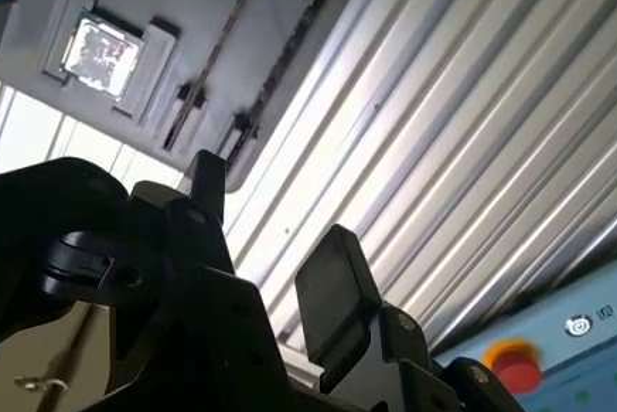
Q1. Which direction should the red button near (517, 370) be nudged, right or left, to bring it sideways toward the square silver processor chip near (102, 57) in the picture? Return JSON.
A1. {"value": "left"}

Q2. Is the list [the red button near (517, 370), the square silver processor chip near (102, 57)] already sorted by image x from smallest to largest, with x growing rightward? Return JSON.
A2. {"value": "no"}

Q3. Compared with the square silver processor chip near (102, 57), does the red button near (517, 370) have more room between it and the photo's bottom edge? Return JSON.
A3. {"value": "no"}

